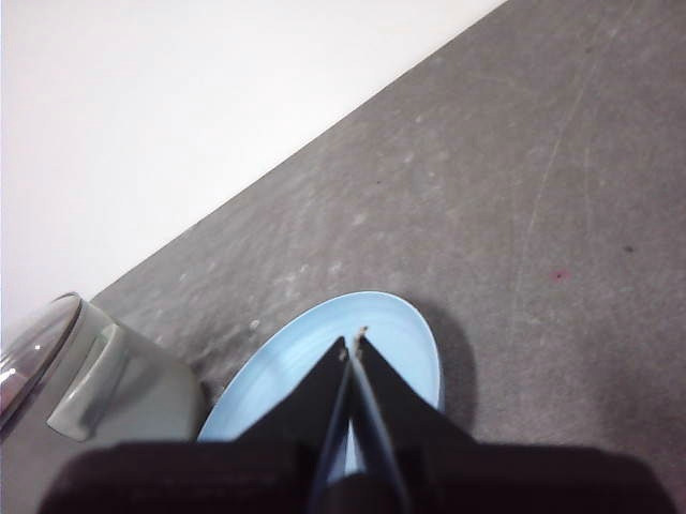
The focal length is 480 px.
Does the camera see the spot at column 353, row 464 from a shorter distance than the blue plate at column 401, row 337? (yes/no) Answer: yes
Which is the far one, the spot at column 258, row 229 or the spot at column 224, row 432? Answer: The more distant is the spot at column 258, row 229.
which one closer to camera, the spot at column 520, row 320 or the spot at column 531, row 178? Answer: The spot at column 520, row 320 is in front.
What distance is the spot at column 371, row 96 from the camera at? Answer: 0.748 meters, roughly.
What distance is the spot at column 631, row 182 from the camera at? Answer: Roughly 0.286 meters from the viewpoint.
